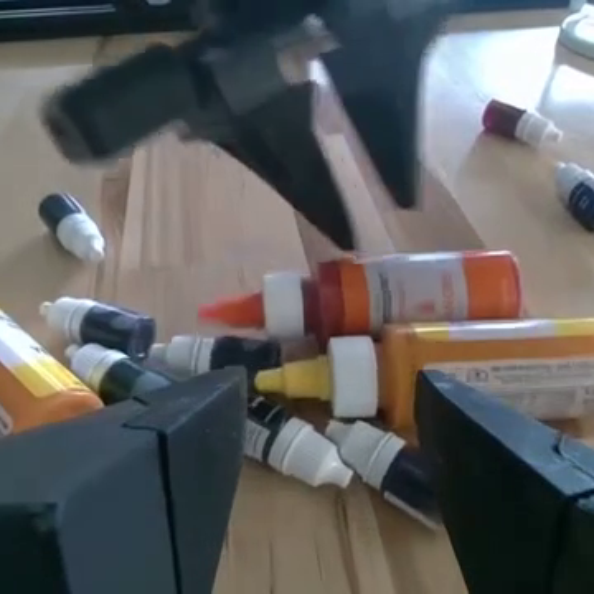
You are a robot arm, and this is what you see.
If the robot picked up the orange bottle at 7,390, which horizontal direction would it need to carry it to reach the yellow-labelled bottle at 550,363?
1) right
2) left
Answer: 1
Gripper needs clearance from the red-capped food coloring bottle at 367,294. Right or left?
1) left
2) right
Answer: 1
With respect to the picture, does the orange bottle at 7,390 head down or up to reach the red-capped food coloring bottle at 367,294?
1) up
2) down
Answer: 1
